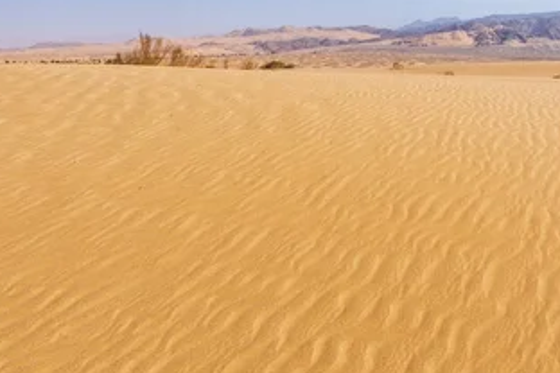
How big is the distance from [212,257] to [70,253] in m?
1.10

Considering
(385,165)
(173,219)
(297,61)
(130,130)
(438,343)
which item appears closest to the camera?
(438,343)

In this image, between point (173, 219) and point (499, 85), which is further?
point (499, 85)

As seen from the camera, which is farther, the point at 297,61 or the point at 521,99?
the point at 297,61

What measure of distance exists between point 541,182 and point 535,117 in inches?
152

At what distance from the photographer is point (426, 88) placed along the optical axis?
1332 cm

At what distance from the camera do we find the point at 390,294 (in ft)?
14.0

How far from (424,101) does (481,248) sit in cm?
668

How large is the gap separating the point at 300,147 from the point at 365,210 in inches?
84.6

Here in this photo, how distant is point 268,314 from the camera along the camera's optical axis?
4156 millimetres

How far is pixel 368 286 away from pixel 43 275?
2.32 meters

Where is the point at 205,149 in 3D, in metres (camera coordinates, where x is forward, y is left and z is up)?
(7.65, 0.84, 0.44)

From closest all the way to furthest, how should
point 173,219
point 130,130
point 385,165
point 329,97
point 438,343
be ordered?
point 438,343
point 173,219
point 385,165
point 130,130
point 329,97

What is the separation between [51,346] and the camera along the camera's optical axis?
4.03 m

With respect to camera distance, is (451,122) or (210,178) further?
(451,122)

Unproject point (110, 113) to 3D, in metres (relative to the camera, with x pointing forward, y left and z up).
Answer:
(9.60, 2.39, 1.06)

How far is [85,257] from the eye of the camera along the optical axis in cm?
512

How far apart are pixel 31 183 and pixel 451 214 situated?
13.7ft

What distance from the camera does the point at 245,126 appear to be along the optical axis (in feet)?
28.5

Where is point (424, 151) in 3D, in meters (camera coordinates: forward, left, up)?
(7.32, -1.69, 0.41)

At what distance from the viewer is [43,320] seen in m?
4.32

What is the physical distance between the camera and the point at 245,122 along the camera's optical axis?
8901 mm

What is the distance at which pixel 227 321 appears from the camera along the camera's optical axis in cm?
412
